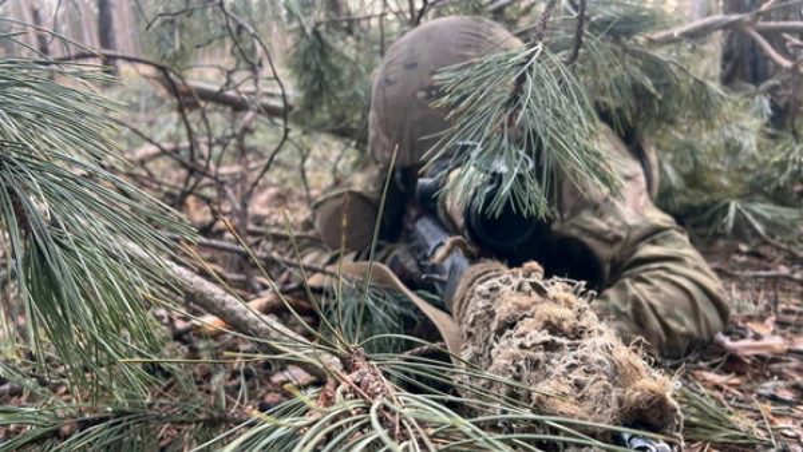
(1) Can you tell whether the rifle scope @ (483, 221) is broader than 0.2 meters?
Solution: No
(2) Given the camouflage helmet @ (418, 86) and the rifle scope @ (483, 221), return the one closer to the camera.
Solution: Pretty sure it's the rifle scope.
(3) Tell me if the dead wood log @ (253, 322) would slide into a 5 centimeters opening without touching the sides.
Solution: Yes
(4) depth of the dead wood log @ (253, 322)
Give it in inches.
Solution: 40.1 inches from the camera.
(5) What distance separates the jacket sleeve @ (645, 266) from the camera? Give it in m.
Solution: Roughly 1.229 meters from the viewpoint.
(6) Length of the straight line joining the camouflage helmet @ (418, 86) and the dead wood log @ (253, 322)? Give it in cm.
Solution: I'd say 52.9 centimeters.
